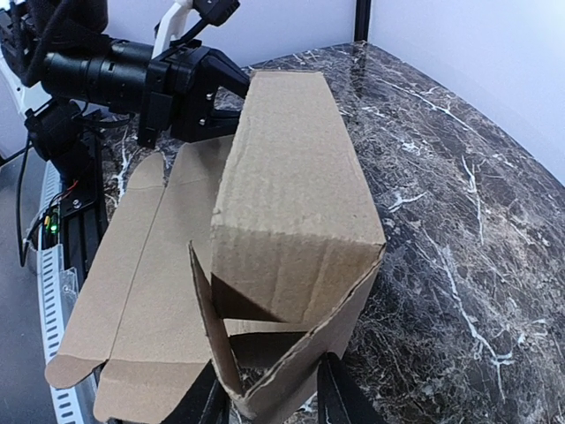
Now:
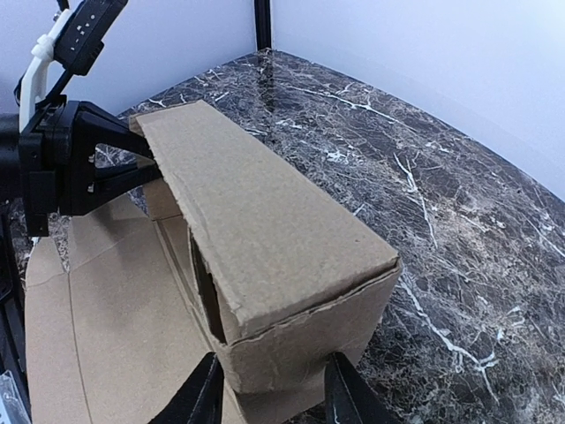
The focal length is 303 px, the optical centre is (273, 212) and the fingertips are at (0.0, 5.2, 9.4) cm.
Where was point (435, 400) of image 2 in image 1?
[449, 377]
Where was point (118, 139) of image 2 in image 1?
[236, 86]
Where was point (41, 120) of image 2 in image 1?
[172, 54]
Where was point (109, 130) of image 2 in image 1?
[231, 77]
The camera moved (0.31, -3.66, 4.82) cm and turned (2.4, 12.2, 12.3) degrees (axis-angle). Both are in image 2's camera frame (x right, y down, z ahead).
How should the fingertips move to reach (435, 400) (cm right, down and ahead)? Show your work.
Same point in image 1: (449, 377)
Lens distortion: too large to triangulate
Depth by eye ≈ 22.0 cm
Right of the camera ≈ 15.3 cm
Down from the camera ≈ 17.7 cm
From the fingertips = (right, down, depth) − fingertips = (15.3, 17.7, 22.0) − (0.0, 5.2, 9.4) = (15.3, 12.5, 12.6) cm
Between the fingers? no
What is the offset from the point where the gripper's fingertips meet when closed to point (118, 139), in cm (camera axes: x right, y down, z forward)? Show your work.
Same point in image 1: (236, 86)
Lens distortion: too large to triangulate
Depth by eye ≈ 16.8 cm
Right of the camera ≈ -9.7 cm
Down from the camera ≈ -4.6 cm
From the fingertips = (right, down, depth) − fingertips = (-9.7, -4.6, 16.8) − (0.0, 5.2, 9.4) = (-9.7, -9.8, 7.4) cm
Between the fingers? no
